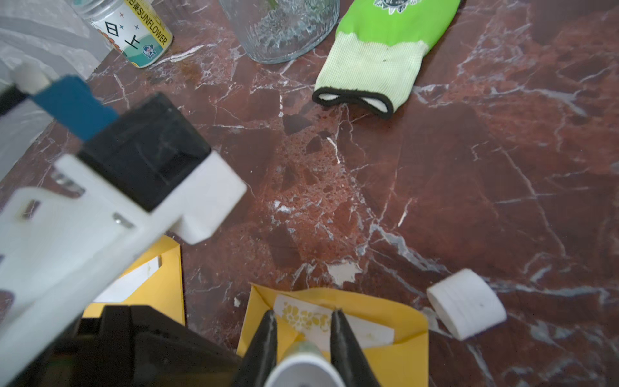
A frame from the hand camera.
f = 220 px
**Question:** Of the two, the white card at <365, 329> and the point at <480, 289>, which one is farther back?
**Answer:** the white card at <365, 329>

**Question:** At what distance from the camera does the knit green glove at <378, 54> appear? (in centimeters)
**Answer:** 19.1cm

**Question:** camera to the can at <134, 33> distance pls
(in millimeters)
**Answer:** 312mm

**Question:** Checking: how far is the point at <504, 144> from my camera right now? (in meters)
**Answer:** 0.143m

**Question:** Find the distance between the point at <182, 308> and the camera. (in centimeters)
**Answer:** 16.5cm

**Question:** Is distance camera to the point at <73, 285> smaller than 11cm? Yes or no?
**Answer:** yes

